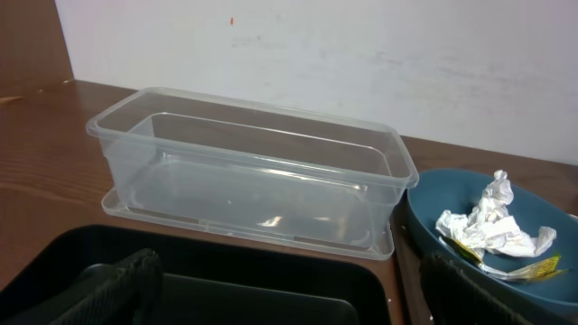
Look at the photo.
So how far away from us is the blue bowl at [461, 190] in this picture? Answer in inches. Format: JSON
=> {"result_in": 16.1}
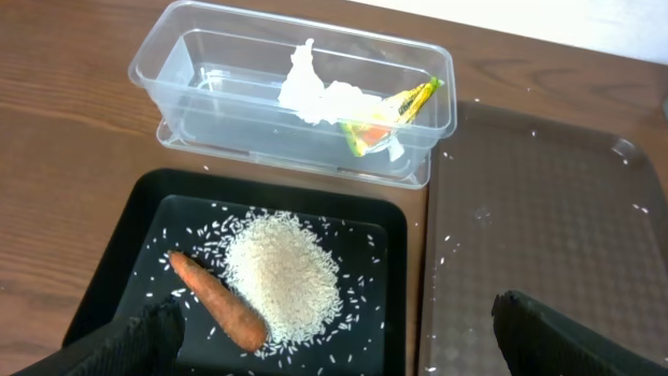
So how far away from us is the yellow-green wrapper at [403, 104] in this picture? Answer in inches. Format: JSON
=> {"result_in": 16.4}
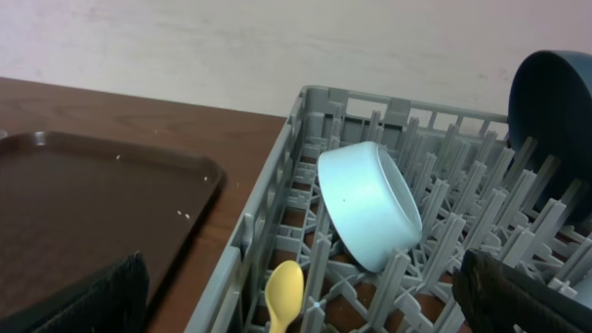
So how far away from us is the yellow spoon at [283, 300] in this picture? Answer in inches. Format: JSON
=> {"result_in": 9.6}
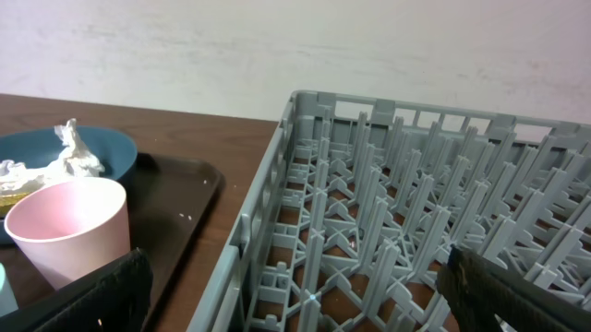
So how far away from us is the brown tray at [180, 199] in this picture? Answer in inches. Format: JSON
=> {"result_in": 14.9}
